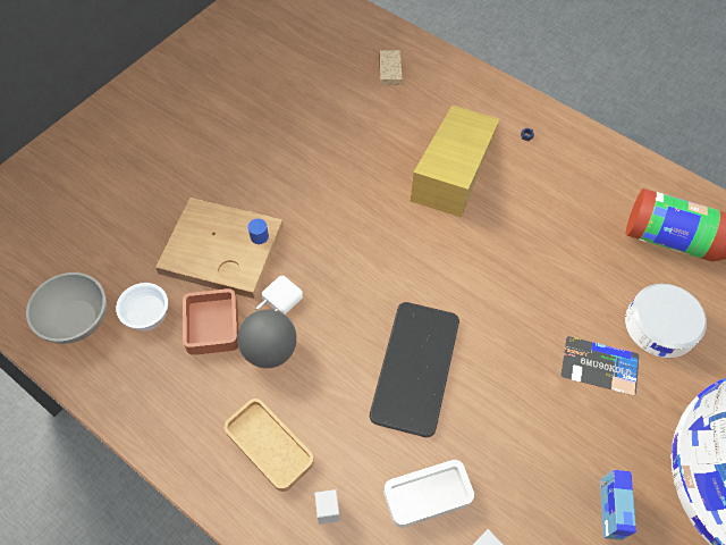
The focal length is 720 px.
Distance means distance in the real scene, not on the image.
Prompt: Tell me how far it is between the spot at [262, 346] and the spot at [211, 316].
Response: Approx. 11.0 cm.

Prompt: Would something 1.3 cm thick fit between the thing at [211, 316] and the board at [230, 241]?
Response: No.

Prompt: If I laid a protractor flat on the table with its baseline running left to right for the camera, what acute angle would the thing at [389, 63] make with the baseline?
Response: Approx. 88°.

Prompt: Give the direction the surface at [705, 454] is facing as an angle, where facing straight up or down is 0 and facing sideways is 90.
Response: Approx. 33°.

